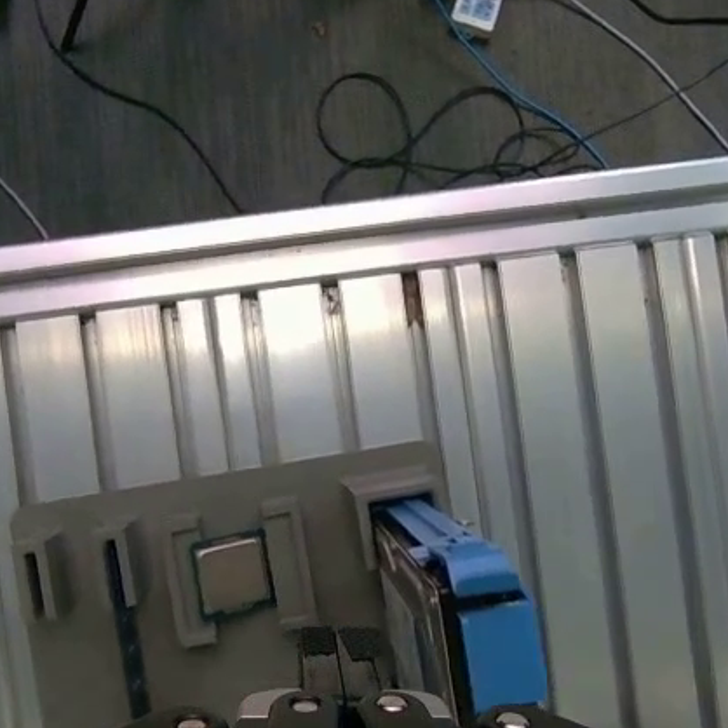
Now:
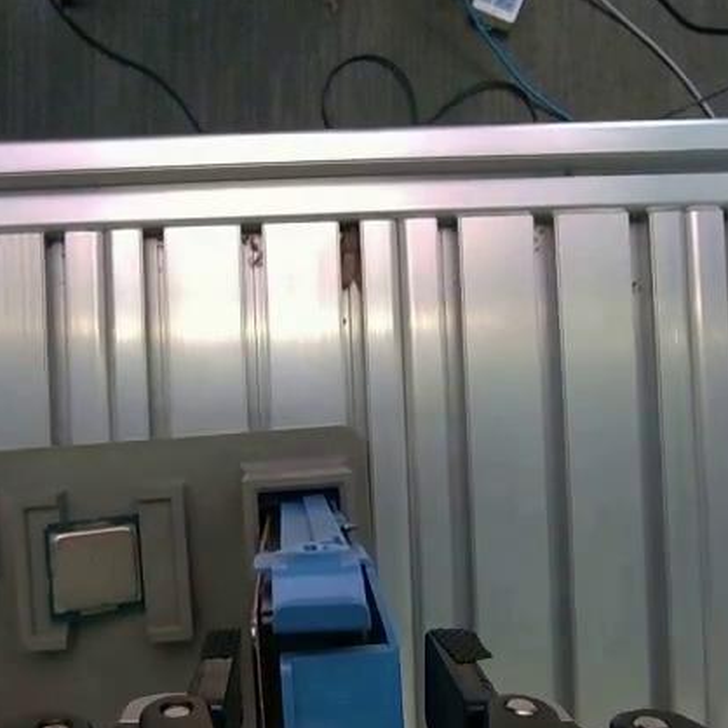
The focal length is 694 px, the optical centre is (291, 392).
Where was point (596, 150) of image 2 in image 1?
[606, 195]
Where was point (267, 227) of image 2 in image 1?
[342, 282]
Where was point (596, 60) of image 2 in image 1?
[573, 58]
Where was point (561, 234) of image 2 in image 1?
[583, 266]
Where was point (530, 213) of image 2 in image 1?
[555, 251]
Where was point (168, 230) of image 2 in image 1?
[261, 292]
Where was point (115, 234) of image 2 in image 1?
[218, 299]
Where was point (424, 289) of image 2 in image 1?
[475, 322]
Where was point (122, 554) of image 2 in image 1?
[253, 562]
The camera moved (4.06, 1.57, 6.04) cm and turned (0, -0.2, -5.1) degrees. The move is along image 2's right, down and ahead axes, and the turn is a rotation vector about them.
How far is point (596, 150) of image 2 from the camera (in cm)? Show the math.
Match in image 1: (606, 195)
Lens distortion: small
With the camera's turn undone = (606, 195) rotated by (0, 0.2, 5.1) degrees = (625, 224)
Disparity in y = 224 − 150 = 74 px
Pixels from centre = 224 − 392 = -168 px
Depth = (focal length × move down − pixels from centre × move ahead) / disparity = (694 × 1.57 − (-168) × 6.04) / 74 = (1089.58 − (-1014.72)) / 74 = 2104.3 / 74 = 28.4 cm
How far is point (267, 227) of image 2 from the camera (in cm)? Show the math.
Match in image 1: (342, 282)
Lens distortion: small
With the camera's turn undone = (342, 282) rotated by (0, 0.2, 5.1) degrees = (354, 287)
Disparity in x = 354 − 267 = 87 px
Pixels from centre = 354 − 291 = 63 px
Depth = (focal length × move right − pixels from centre × move ahead) / disparity = (694 × 4.06 − 63 × 6.04) / 87 = (2817.64 − 380.52) / 87 = 2437.12 / 87 = 28.0 cm
